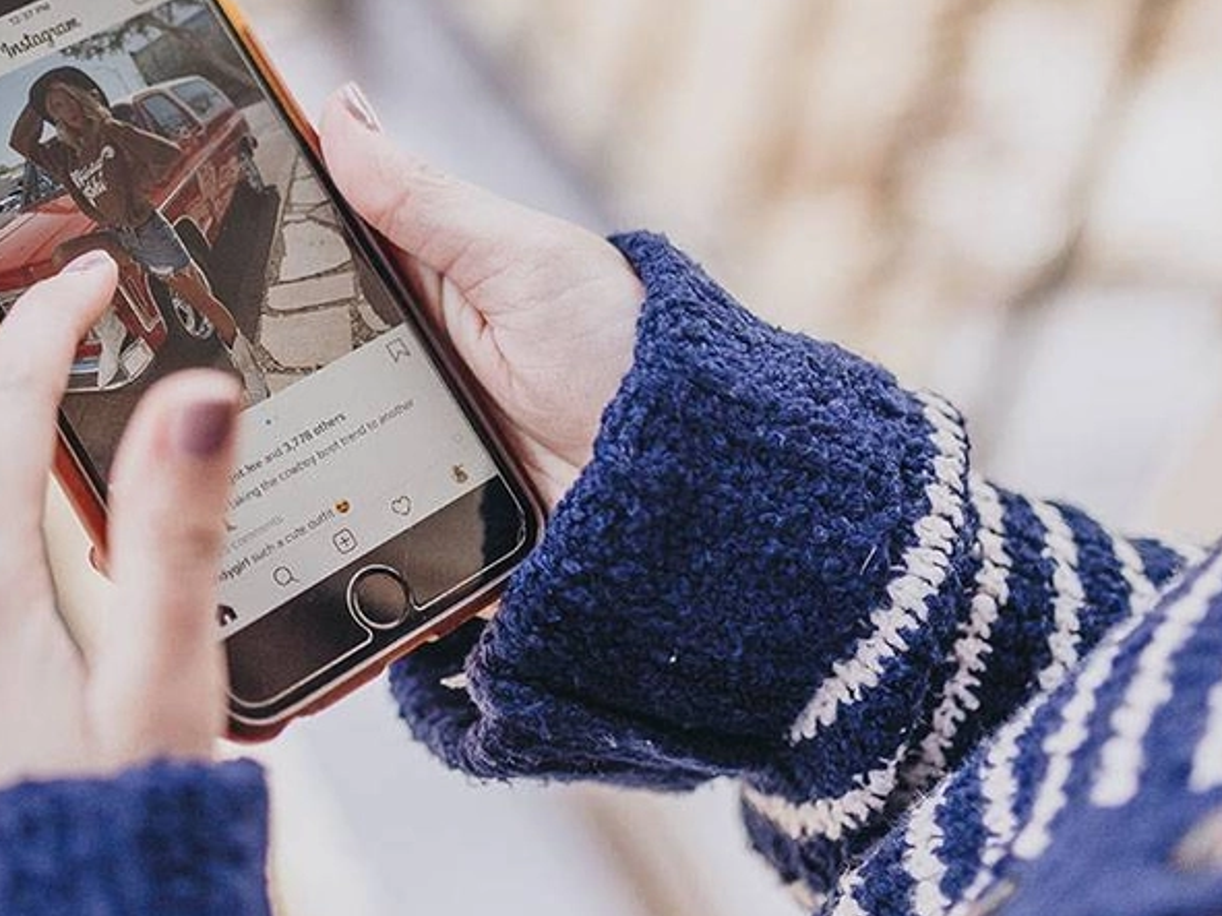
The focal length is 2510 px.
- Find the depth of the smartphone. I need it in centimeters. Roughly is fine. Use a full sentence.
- In this image, the depth of the smartphone is roughly 42 cm.
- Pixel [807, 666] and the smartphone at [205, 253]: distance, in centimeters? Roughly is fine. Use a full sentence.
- Between pixel [807, 666] and the smartphone at [205, 253], the distance is 12 cm.
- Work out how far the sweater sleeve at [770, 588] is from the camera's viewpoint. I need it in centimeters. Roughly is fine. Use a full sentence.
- Looking through the camera, the sweater sleeve at [770, 588] is about 38 cm away.
